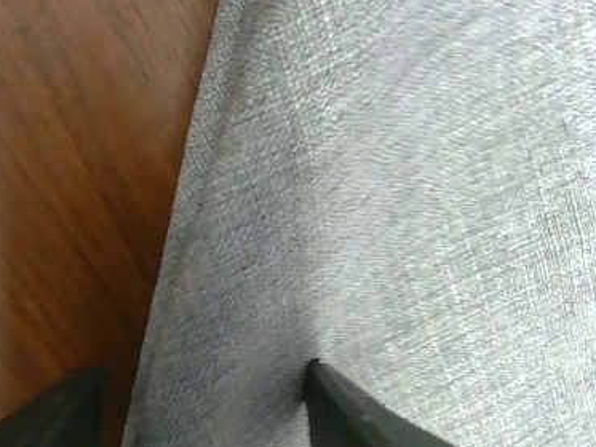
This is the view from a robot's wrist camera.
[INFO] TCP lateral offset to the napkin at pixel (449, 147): 55 millimeters right
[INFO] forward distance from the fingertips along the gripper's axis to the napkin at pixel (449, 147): 32 millimeters
